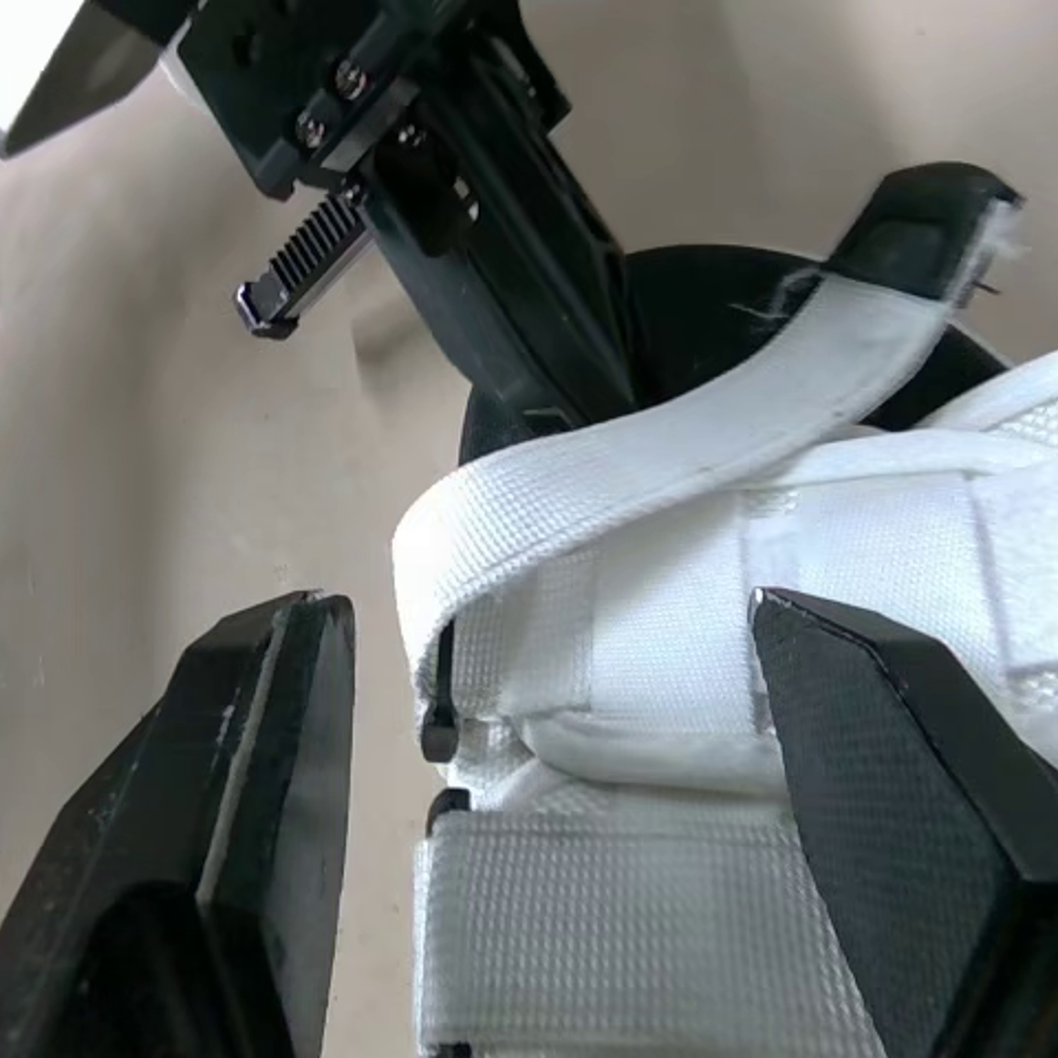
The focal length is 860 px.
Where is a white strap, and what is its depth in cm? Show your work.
Location: (671, 931)
Edges: (418, 924), (834, 934)
Span in the image = sqrt((834 - 418)^2 + (934 - 924)^2) = 416 px
Real span ≈ 4.5 cm
Distance = focal length * real span / span in the image = 860 * 4.5 / 416 = 9.3 cm
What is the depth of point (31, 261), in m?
0.268
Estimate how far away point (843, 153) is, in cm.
15.7
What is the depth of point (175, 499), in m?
0.216
